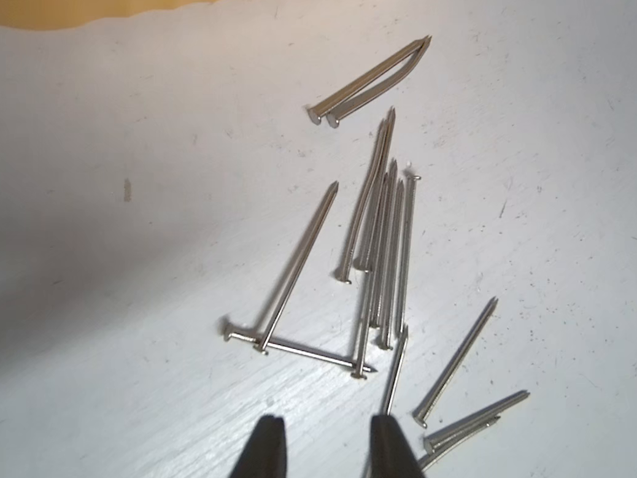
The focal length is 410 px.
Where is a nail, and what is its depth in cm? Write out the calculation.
Pixel: (423, 410)
Edge pixels: (417, 422), (487, 302)
Apparent span = √((487 - 417)² + (422 - 302)²) = 139 px
True span ≈ 6.9 cm
Depth = focal length × true span / apparent span = 410 × 6.9 / 139 = 20.4 cm
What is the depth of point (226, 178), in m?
0.166
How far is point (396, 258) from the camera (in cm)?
19.6
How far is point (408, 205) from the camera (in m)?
0.202
